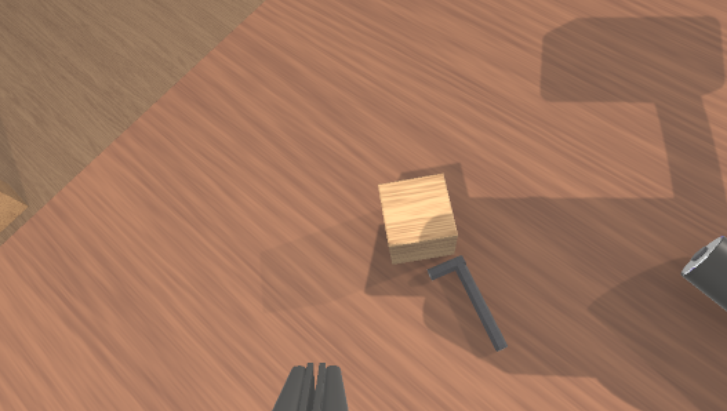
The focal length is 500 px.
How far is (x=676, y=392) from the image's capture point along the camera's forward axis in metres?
0.191

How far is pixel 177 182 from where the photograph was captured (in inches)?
9.71

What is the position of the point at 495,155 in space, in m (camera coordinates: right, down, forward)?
(0.061, -0.024, 0.234)

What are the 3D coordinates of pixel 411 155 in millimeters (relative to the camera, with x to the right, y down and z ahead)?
(23, -24, 239)

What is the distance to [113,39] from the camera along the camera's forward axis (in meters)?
1.394

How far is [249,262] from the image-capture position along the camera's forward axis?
227 millimetres

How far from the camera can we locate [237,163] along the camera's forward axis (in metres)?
0.247

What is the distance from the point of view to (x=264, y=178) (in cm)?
24.2

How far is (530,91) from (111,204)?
21.4 cm

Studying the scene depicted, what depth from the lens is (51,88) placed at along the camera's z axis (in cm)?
134.9

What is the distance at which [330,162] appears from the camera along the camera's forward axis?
0.794 feet
